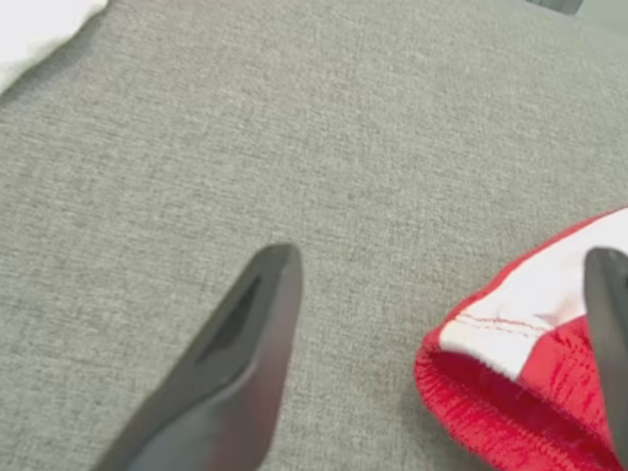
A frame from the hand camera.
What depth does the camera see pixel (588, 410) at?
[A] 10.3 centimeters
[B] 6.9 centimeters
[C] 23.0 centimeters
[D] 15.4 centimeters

D

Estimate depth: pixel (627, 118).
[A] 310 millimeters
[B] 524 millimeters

A

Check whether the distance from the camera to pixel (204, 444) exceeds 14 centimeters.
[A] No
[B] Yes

A

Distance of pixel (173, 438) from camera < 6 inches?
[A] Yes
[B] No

A

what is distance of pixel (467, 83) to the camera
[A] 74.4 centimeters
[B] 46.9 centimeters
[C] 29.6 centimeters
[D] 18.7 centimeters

C

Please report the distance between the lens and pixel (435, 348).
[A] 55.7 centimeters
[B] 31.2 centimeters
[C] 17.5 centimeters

C

